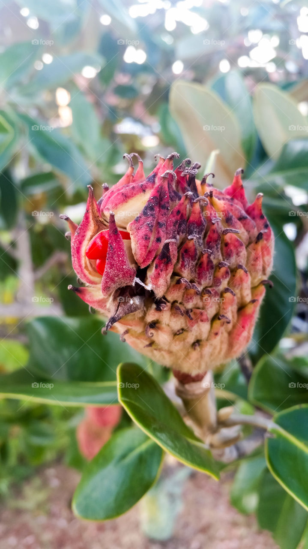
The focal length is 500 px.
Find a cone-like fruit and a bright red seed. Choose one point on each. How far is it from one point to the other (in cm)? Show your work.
Cone-like fruit: at (174, 263), depth: about 14.2 cm
Bright red seed: at (101, 248), depth: about 14.0 cm
Gap in the image plane: about 2.1 cm
Depth gap = 14.2 - 14.0 = 0.2 cm
Total distance = sqrt(gap in the image plane^2 + depth gap^2) = sqrt(2.1^2 + 0.2^2) = 2.1 cm
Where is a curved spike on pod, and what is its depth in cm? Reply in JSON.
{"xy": [84, 240], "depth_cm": 14.2}
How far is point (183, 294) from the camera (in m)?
0.146
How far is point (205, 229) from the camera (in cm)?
14.8
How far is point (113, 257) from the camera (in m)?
0.133
